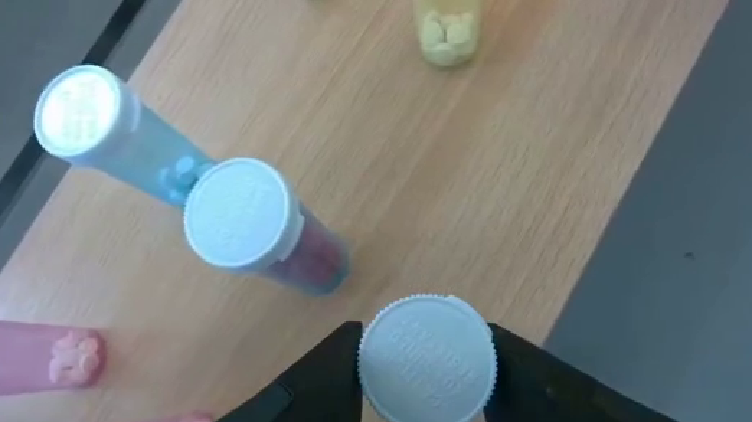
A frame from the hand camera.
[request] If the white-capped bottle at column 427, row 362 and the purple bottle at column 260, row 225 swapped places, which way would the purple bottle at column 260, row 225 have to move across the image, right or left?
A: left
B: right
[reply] B
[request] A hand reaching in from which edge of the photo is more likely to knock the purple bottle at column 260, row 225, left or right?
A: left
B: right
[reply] A
